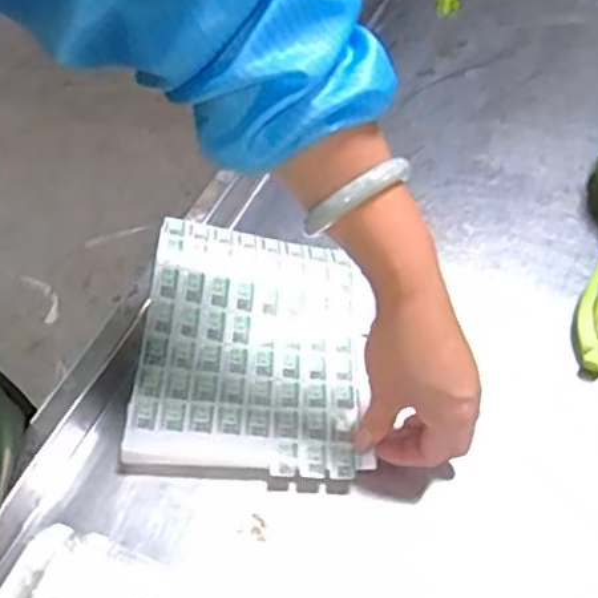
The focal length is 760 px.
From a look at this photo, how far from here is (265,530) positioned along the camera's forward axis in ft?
1.62

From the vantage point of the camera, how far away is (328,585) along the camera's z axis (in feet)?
1.56

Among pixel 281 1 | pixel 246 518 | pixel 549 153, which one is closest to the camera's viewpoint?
pixel 281 1

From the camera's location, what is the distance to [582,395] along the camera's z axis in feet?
1.91

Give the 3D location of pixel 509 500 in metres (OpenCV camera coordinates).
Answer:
(0.147, 0.142, 0.529)

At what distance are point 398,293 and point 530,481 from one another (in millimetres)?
200

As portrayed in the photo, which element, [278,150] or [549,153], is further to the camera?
[549,153]

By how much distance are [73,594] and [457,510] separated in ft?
0.86

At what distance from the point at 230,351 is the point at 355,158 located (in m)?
0.20

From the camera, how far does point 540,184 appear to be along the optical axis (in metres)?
0.72

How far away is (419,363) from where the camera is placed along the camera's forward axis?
0.45 metres

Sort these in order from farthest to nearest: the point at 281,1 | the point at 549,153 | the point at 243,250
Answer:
the point at 549,153
the point at 243,250
the point at 281,1

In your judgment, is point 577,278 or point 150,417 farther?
point 577,278

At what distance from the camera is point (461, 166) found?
733 mm

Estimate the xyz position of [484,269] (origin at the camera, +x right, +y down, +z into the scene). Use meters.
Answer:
(0.157, -0.024, 0.660)

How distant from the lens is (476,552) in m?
0.50

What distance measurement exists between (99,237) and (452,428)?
1.51 meters

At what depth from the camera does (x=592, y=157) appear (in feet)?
2.40

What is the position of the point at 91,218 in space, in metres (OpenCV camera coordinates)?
(-0.515, -0.196, 1.869)

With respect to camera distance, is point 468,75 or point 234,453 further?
point 468,75

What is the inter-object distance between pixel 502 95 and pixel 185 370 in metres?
0.47

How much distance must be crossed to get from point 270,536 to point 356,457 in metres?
0.08

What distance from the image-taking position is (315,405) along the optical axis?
542 mm
